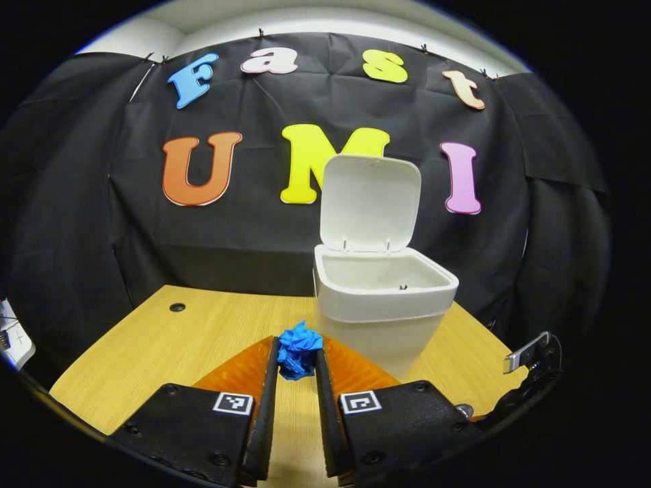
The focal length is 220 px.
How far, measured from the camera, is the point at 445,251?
2.230ft

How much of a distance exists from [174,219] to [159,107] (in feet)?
1.71

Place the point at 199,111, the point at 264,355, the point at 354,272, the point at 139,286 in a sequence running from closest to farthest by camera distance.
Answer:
the point at 264,355 < the point at 354,272 < the point at 199,111 < the point at 139,286

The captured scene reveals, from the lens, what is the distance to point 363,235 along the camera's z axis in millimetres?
385

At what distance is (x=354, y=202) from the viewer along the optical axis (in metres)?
0.36

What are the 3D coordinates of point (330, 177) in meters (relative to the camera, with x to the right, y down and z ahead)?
(0.010, -0.124, 0.340)

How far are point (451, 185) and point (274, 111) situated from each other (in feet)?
2.10

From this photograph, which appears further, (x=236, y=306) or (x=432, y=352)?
(x=236, y=306)

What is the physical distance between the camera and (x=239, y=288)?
2.177 feet

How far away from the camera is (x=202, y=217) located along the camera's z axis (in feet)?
1.91

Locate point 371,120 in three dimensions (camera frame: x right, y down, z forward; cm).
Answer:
(16.6, -45.8, 59.2)

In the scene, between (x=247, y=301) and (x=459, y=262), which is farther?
(x=459, y=262)

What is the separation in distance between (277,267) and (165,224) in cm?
41.5

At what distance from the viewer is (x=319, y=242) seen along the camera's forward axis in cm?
64.9

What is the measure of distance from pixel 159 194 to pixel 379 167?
66.2cm

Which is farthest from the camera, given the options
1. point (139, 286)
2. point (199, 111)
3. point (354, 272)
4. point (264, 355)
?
point (139, 286)

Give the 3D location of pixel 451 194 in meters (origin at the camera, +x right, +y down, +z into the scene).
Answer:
(0.428, -0.188, 0.618)

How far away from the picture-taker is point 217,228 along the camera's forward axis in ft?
1.96

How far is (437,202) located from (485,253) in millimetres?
351

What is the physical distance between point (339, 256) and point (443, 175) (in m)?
0.53

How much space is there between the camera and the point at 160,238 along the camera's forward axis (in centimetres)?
56.9

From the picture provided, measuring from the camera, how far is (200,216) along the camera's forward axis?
0.58m

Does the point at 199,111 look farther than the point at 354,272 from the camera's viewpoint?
Yes
